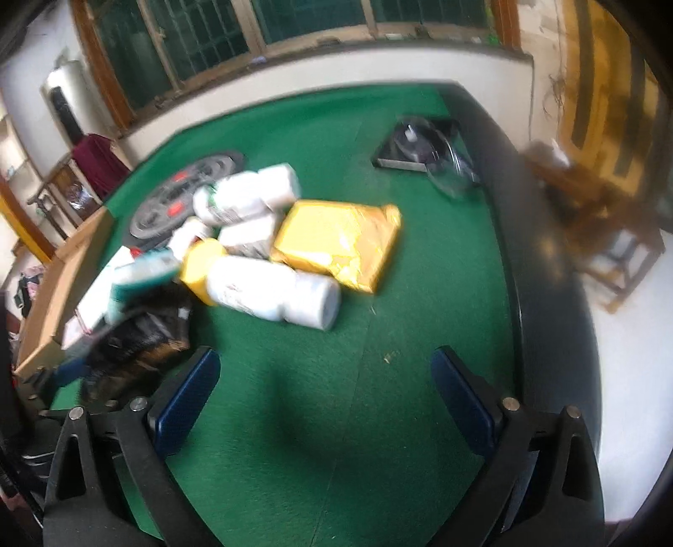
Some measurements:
Query: Give me the depth of pixel (232,203).
Result: ~16.6 centimeters
Query: Give me the depth of pixel (406,297).
Result: ~13.8 centimeters
Query: Give me the depth of pixel (321,65).
Result: ~92.2 centimeters
Query: Give me the depth of pixel (205,214).
Result: ~17.6 centimeters
Query: Give me the depth of pixel (296,302).
Result: ~12.4 centimeters
Query: Give me the depth of pixel (211,452).
Result: ~11.3 centimeters
